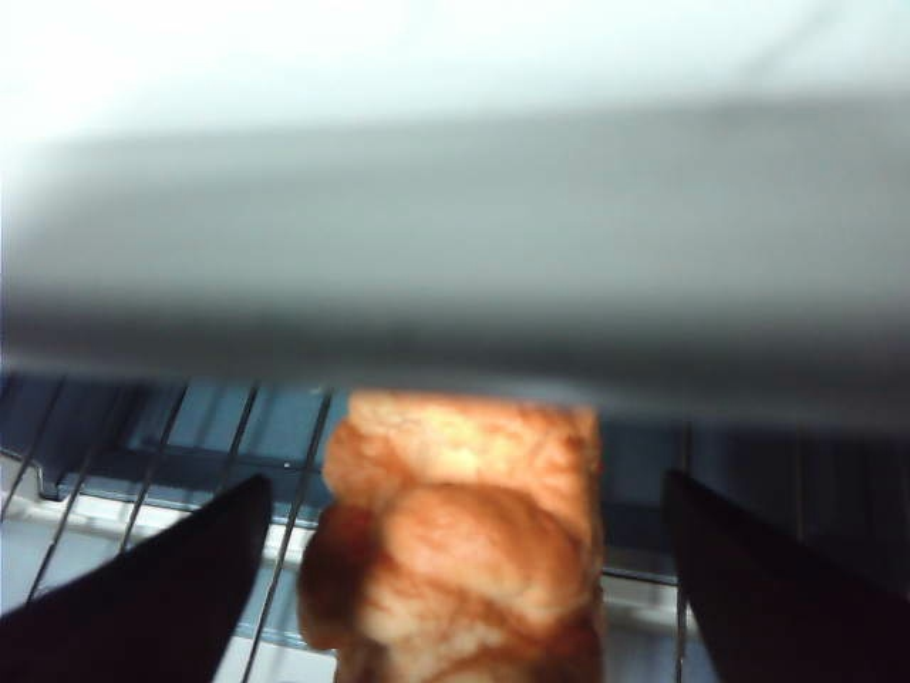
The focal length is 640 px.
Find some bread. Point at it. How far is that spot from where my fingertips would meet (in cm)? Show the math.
Where the fingertips would meet: pixel (471, 493), depth ≈ 12.3 cm
Bread: pixel (462, 557), depth ≈ 9.7 cm
Ahead = object depth - fingertip depth = 9.7 - 12.3 = -2.6 cm
Right of the fingertips ≈ -0.2 cm
Down from the fingertips ≈ 0.3 cm
Distance = sqrt(ahead^2 + right^2 + down^2) = sqrt((-2.6)^2 + (-0.2)^2 + 0.3^2) = 2.6 cm
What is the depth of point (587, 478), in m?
0.106
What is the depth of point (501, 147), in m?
0.110
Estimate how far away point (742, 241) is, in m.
0.104
